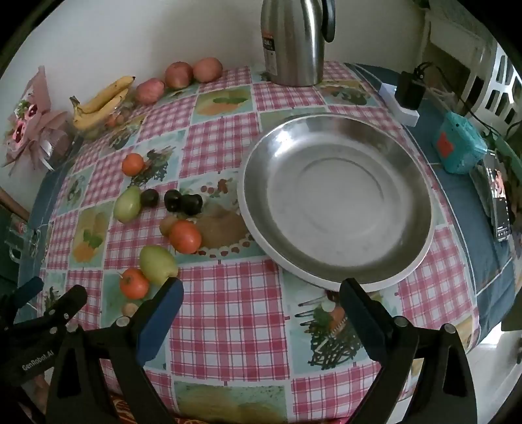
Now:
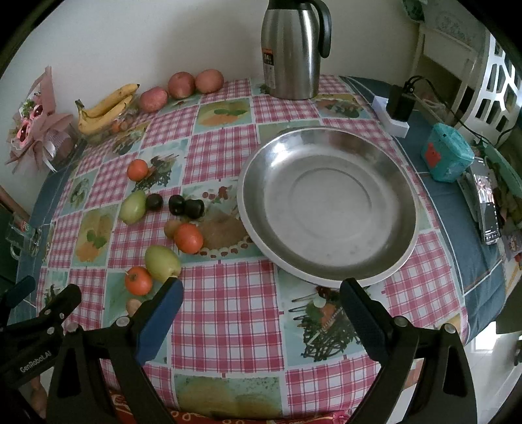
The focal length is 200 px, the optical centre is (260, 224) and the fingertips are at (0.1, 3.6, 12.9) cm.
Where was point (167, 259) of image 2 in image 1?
[162, 260]
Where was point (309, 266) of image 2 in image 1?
[317, 266]
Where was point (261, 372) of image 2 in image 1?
[265, 381]
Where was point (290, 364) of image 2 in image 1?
[296, 372]
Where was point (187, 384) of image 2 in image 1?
[188, 391]
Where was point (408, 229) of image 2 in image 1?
[423, 224]
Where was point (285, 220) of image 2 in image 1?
[291, 214]
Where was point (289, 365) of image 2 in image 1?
[295, 373]
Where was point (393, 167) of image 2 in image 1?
[406, 158]
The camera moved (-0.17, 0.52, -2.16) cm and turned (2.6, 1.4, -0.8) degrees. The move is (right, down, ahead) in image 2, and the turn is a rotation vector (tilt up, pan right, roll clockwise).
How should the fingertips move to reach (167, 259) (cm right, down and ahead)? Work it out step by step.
In image 1: (162, 260)
Lens distortion: large, but it mostly cancels out here
With the camera's turn undone = (162, 260) rotated by (-2.6, -1.4, 0.8) degrees = (154, 269)
Parallax in x = 154 − 167 = -13 px
Pixels from centre = 154 − 260 = -106 px
Depth = (focal length × move right − pixels from centre × move ahead) ÷ parallax = (200 × (-0.17) − (-106) × (-2.16)) ÷ (-13) = (-34 − 228.96) ÷ (-13) = -262.96 ÷ (-13) = 20.2 cm
Right of the camera ≈ -10.3 cm
Down from the camera ≈ 3.9 cm
From the fingertips = (right, down, depth) − fingertips = (-10.3, 3.9, 20.2) − (0.1, 3.6, 12.9) = (-10.4, 0.3, 7.3) cm
If I closed now, would that point be between the fingertips? no
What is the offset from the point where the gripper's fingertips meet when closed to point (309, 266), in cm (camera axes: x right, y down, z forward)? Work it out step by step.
In image 1: (317, 266)
Lens distortion: small
With the camera's turn undone = (317, 266) rotated by (-2.6, -1.4, 0.8) degrees = (312, 276)
Parallax in y = 276 − 266 = 10 px
Pixels from centre = 276 − 224 = 52 px
Depth = (focal length × move down − pixels from centre × move ahead) ÷ parallax = (200 × 0.52 − 52 × (-2.16)) ÷ 10 = (104 − (-112.32)) ÷ 10 = 216.32 ÷ 10 = 21.6 cm
Right of the camera ≈ 5.6 cm
Down from the camera ≈ 4.8 cm
From the fingertips = (right, down, depth) − fingertips = (5.6, 4.8, 21.6) − (0.1, 3.6, 12.9) = (5.5, 1.2, 8.7) cm
If I closed now, would that point be between the fingertips? no
